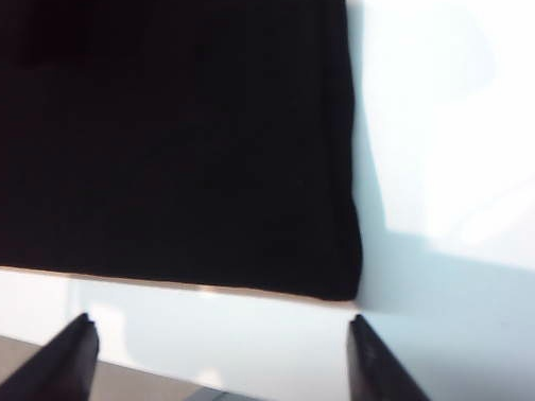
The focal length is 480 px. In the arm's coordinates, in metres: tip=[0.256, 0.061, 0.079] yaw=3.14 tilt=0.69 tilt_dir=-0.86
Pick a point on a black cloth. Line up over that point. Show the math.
Black cloth: at (139, 85)
Where the gripper would land: (326, 264)
Gap right in the image ≈ -0.070 m
Gap up in the image ≈ 0.054 m
Image right, in the arm's axes = (cos(yaw), sin(yaw)) = (cos(3.14), sin(3.14)) = (-1.000, 0.002)
Image up, in the arm's axes = (-sin(yaw), cos(yaw)) = (-0.002, -1.000)
Move = gap right · image right + gap up · image up = -0.070 · (-1.000, 0.002) + 0.054 · (-0.002, -1.000) = (0.070, -0.054) m
Goal = tip + move = (0.256, 0.061) + (0.070, -0.054) = (0.326, 0.007) m
Length of the move = √(0.070² + (-0.054)²) = 0.088 m
Already lined up (within 0.02 m)? 0.088 ≥ 0.02, so no
